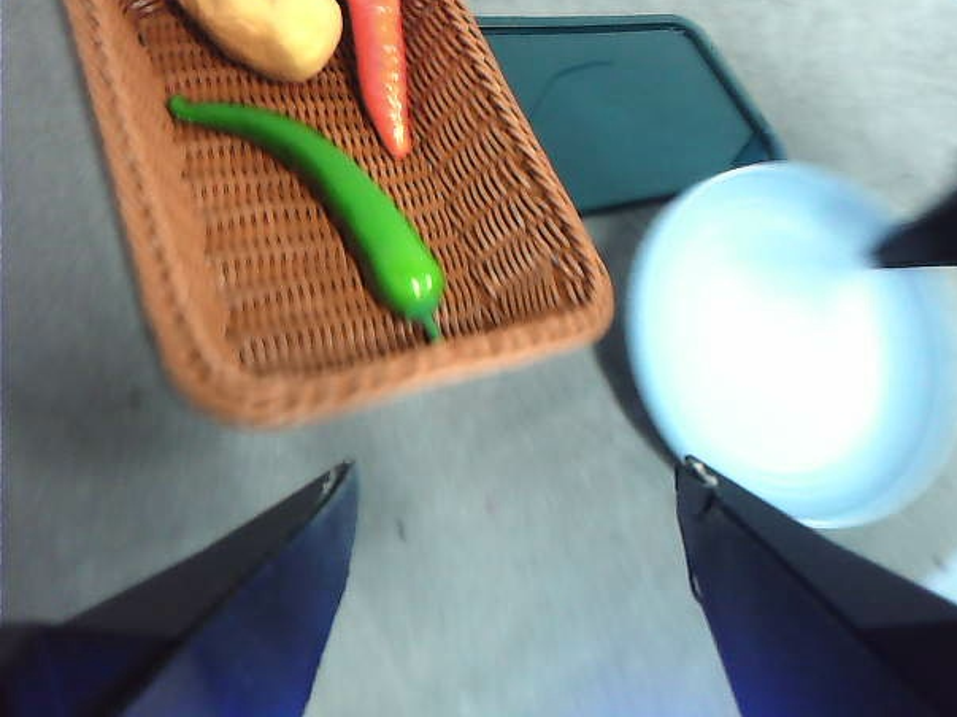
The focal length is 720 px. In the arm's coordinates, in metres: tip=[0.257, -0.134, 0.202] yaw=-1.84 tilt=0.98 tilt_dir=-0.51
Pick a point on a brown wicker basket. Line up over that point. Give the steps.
Brown wicker basket: pixel (159, 295)
Spot straight below the gripper: (356, 656)
Gap right in the image: about -0.092 m
Gap up in the image: about 0.102 m
Image right, in the arm's axes = (cos(yaw), sin(yaw)) = (cos(-1.84), sin(-1.84)) = (-0.266, -0.964)
Image up, in the arm's axes = (-sin(yaw), cos(yaw)) = (0.964, -0.266)
Move = gap right * image right + gap up * image up = -0.092 * (-0.266, -0.964) + 0.102 * (0.964, -0.266) = (0.123, 0.062) m
Target = tip + move = (0.257, -0.134) + (0.123, 0.062) = (0.380, -0.072) m
Length of the move = sqrt(0.123^2 + 0.062^2) = 0.138 m
Lined up before moving (within 0.02 m)? 0.138 >= 0.02, so no
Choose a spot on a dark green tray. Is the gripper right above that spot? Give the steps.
Dark green tray: pixel (637, 105)
Spot straight below the gripper: (356, 656)
Gap right in the image: about 0.149 m
Gap up in the image: about 0.363 m
Image right, in the arm's axes = (cos(yaw), sin(yaw)) = (cos(-1.84), sin(-1.84)) = (-0.266, -0.964)
Image up, in the arm's axes = (-sin(yaw), cos(yaw)) = (0.964, -0.266)
Move = gap right * image right + gap up * image up = 0.149 * (-0.266, -0.964) + 0.363 * (0.964, -0.266) = (0.310, -0.240) m
Target = tip + move = (0.257, -0.134) + (0.310, -0.240) = (0.567, -0.374) m
Length of the move = sqrt(0.310^2 + (-0.240)^2) = 0.392 m
Lined up (within 0.02 m)? 0.392 >= 0.02, so no
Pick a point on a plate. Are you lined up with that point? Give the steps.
Plate: pixel (794, 345)
Spot straight below the gripper: (356, 656)
Gap right in the image: about 0.245 m
Gap up in the image: about 0.191 m
Image right, in the arm's axes = (cos(yaw), sin(yaw)) = (cos(-1.84), sin(-1.84)) = (-0.266, -0.964)
Image up, in the arm's axes = (-sin(yaw), cos(yaw)) = (0.964, -0.266)
Move = gap right * image right + gap up * image up = 0.245 * (-0.266, -0.964) + 0.191 * (0.964, -0.266) = (0.119, -0.287) m
Target = tip + move = (0.257, -0.134) + (0.119, -0.287) = (0.376, -0.421) m
Length of the move = sqrt(0.119^2 + (-0.287)^2) = 0.311 m
Lined up (within 0.02 m)? 0.311 >= 0.02, so no
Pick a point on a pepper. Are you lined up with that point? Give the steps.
Pepper: pixel (337, 192)
Spot straight below the gripper: (356, 656)
Gap right in the image: about -0.039 m
Gap up in the image: about 0.190 m
Image right, in the arm's axes = (cos(yaw), sin(yaw)) = (cos(-1.84), sin(-1.84)) = (-0.266, -0.964)
Image up, in the arm's axes = (-sin(yaw), cos(yaw)) = (0.964, -0.266)
Move = gap right * image right + gap up * image up = -0.039 * (-0.266, -0.964) + 0.190 * (0.964, -0.266) = (0.194, -0.013) m
Target = tip + move = (0.257, -0.134) + (0.194, -0.013) = (0.451, -0.147) m
Length of the move = sqrt(0.194^2 + (-0.013)^2) = 0.194 m
Lined up (within 0.02 m)? 0.194 >= 0.02, so no
